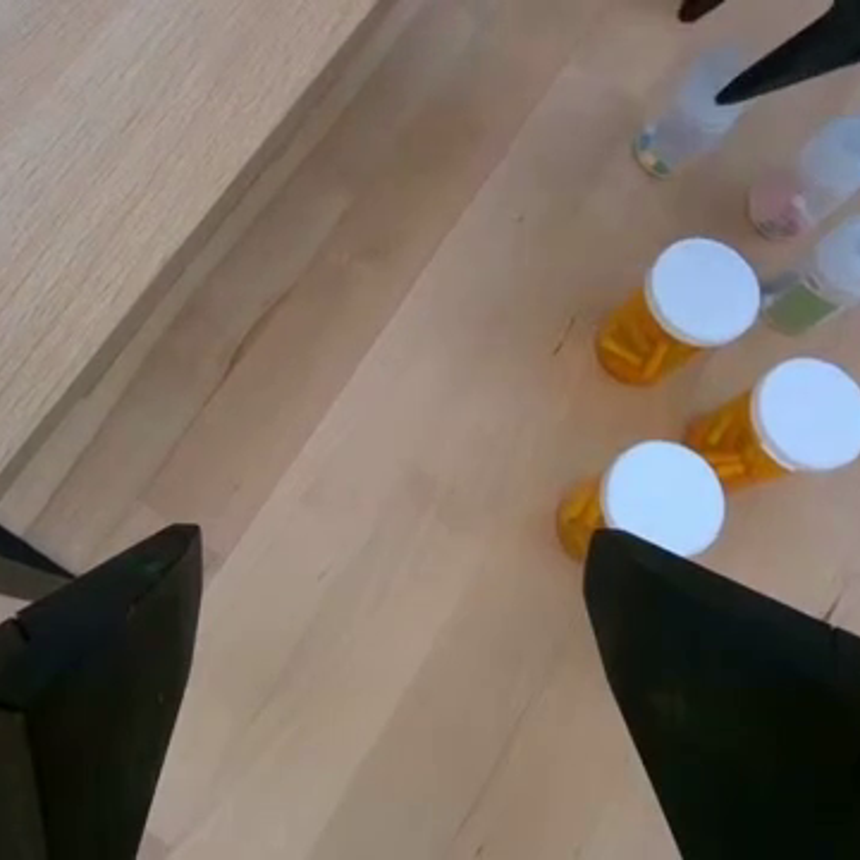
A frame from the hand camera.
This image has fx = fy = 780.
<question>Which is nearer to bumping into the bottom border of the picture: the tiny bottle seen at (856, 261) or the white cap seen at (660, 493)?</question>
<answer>The white cap.</answer>
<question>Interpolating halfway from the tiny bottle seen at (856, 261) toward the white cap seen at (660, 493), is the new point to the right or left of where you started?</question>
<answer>Left.</answer>
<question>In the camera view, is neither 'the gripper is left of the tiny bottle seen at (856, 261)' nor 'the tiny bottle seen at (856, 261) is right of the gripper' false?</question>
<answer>Yes.</answer>
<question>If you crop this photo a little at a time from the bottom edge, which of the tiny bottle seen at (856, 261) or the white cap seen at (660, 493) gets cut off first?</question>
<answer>The white cap.</answer>
